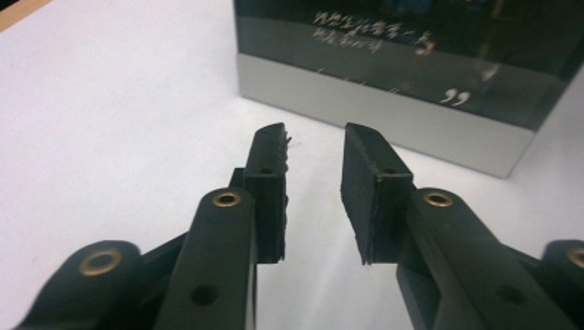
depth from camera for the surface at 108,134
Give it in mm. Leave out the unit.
197
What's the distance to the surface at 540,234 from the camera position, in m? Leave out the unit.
0.137
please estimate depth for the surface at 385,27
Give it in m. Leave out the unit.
0.139
